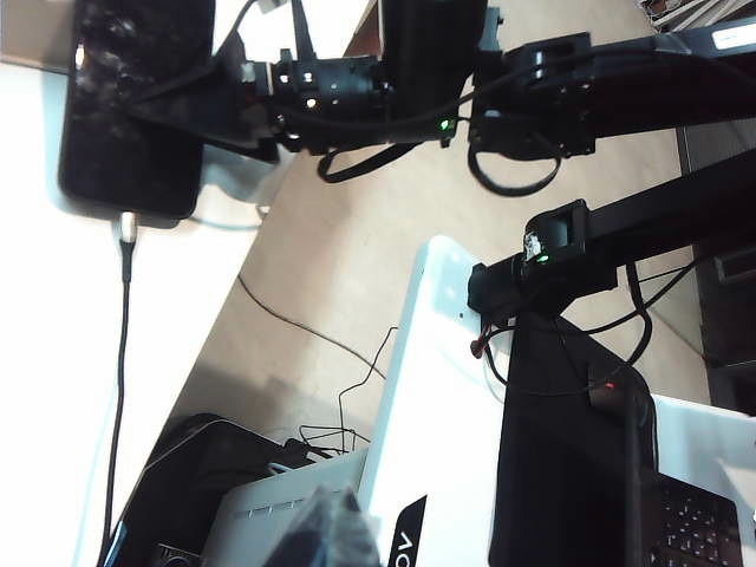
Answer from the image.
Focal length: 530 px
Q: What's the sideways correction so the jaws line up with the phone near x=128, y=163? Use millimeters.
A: Left 154 millimeters
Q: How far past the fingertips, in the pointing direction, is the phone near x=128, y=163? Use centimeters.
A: 26.2 centimeters
